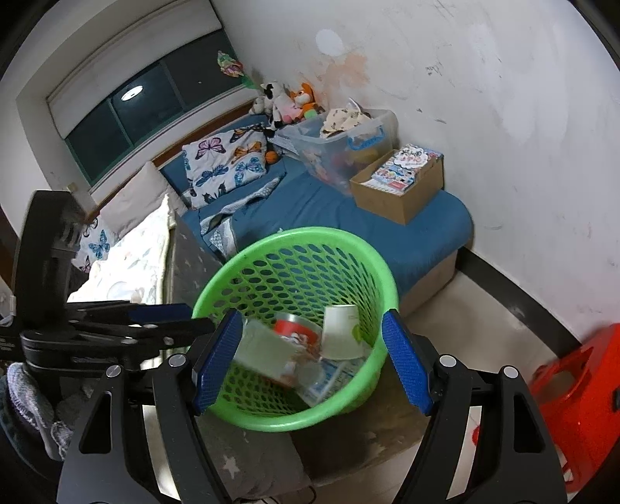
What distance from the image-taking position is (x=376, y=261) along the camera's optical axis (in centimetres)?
25.8

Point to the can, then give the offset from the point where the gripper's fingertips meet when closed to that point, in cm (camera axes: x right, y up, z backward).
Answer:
(296, 329), offset (-2.5, -8.8, -23.3)

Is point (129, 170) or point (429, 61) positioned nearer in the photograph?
point (429, 61)

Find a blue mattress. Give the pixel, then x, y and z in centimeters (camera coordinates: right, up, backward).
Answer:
(348, 217), at (12.3, 11.0, -78.4)

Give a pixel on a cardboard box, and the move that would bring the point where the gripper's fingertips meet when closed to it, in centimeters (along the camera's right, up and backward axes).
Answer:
(399, 186), offset (26.8, 23.4, -55.5)

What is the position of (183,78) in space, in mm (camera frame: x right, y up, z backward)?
(-1289, 1724, -1671)

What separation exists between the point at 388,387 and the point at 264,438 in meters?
0.226

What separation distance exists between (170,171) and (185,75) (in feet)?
4.076

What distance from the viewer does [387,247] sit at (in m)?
0.650

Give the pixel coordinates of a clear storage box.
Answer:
(341, 143)

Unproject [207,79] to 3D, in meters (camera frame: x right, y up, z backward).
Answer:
(-1.049, 1.725, -1.784)

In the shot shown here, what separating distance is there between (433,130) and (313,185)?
1.836 feet

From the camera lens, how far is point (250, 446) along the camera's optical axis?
0.723 ft

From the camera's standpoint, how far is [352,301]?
0.390 m

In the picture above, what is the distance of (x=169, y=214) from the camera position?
51.4 centimetres

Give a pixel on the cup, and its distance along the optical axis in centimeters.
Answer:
[341,329], 35.0 centimeters

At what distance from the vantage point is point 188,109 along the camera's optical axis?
6.156 ft

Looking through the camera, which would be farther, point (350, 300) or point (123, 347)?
point (350, 300)

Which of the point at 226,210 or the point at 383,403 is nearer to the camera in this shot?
the point at 383,403

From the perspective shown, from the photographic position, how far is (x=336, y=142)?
2.391ft

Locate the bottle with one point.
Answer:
(264, 352)

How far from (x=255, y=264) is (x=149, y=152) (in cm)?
230.5

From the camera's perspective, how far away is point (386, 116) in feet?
2.388
